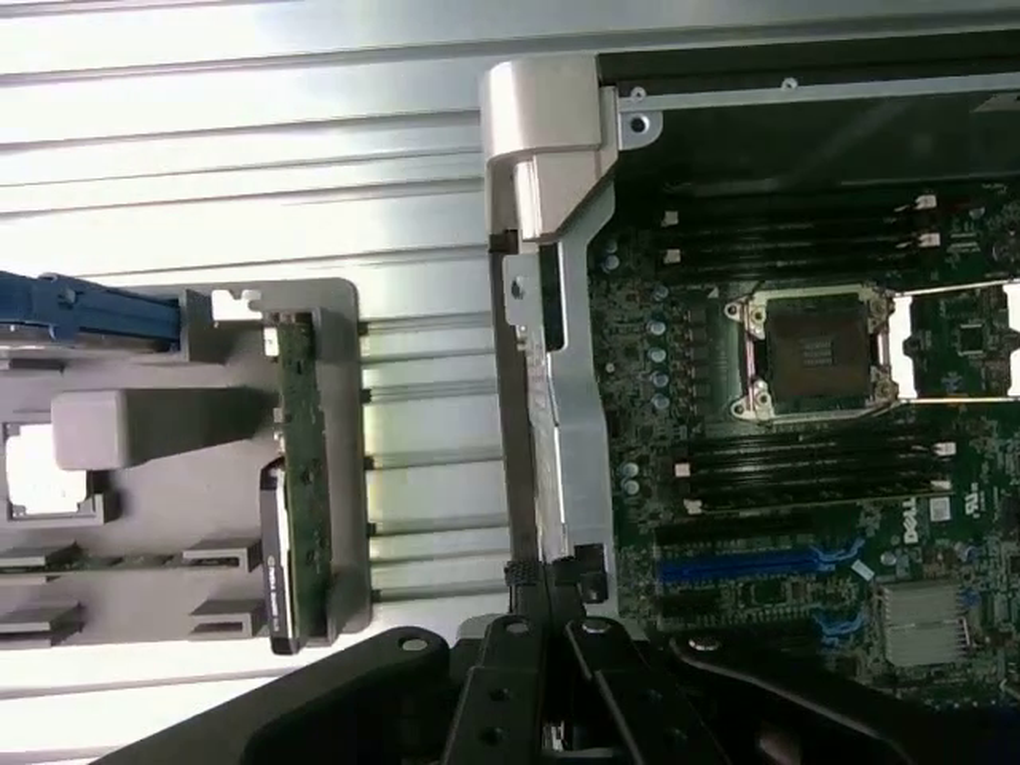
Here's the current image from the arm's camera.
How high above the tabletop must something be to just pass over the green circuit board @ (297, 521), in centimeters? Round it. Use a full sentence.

Measured up from the tabletop, the highest point of the green circuit board @ (297, 521) is at 8 centimetres.

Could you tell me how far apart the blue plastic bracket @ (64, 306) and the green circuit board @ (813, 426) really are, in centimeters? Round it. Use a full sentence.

Between the blue plastic bracket @ (64, 306) and the green circuit board @ (813, 426), the distance is 37 centimetres.

